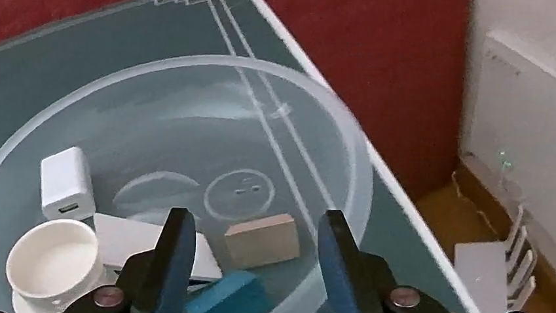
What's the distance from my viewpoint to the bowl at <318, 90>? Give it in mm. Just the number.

223

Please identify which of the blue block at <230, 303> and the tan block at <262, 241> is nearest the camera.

blue block

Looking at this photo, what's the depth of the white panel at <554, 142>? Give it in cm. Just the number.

61.5

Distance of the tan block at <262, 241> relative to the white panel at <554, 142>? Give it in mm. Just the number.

718

